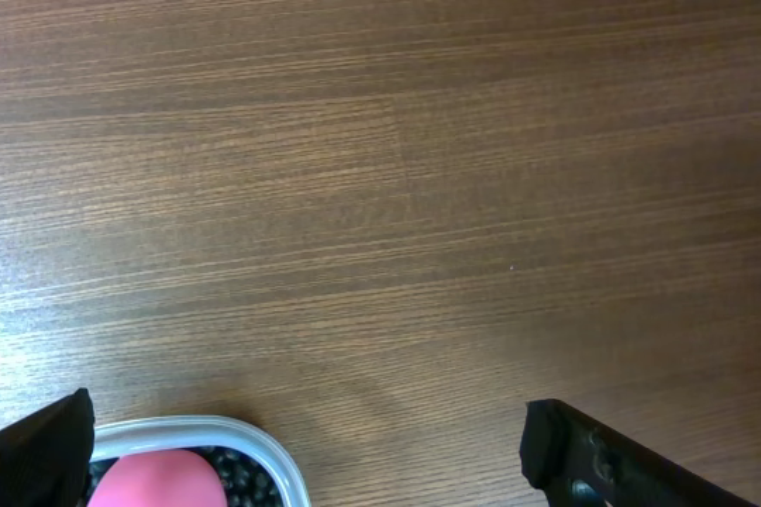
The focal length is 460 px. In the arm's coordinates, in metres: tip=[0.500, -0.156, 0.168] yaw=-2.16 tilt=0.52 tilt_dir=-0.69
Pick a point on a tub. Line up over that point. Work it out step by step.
Tub: at (193, 427)
Going straight down, the gripper lands at: (298, 337)
Gap right in the image ≈ -0.047 m
Gap up in the image ≈ -0.033 m
Image right, in the arm's axes = (cos(yaw), sin(yaw)) = (cos(-2.16), sin(-2.16)) = (-0.556, -0.831)
Image up, in the arm's axes = (-sin(yaw), cos(yaw)) = (0.831, -0.556)
Move = gap right * image right + gap up * image up = -0.047 * (-0.556, -0.831) + (-0.033) * (0.831, -0.556) = (-0.001, 0.057) m
Goal = tip + move = (0.500, -0.156) + (-0.001, 0.057) = (0.499, -0.099) m
Length of the move = sqrt((-0.001)^2 + 0.057^2) = 0.057 m
Lined up already (within 0.02 m)? 0.057 >= 0.02, so no
